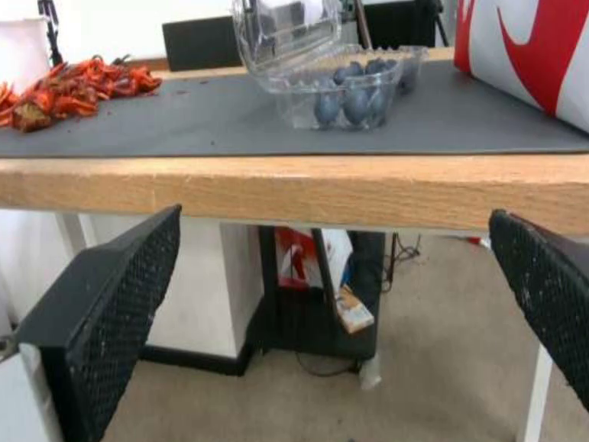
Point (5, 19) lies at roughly 46.5 centimetres from the camera.
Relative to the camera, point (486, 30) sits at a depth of 32.2 centimetres.
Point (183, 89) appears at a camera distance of 52.6 centimetres.
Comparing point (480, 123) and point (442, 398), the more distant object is point (442, 398).
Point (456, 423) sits 102.6 centimetres from the camera.
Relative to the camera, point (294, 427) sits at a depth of 106.8 centimetres.
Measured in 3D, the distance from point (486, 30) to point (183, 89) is 38.8 centimetres.
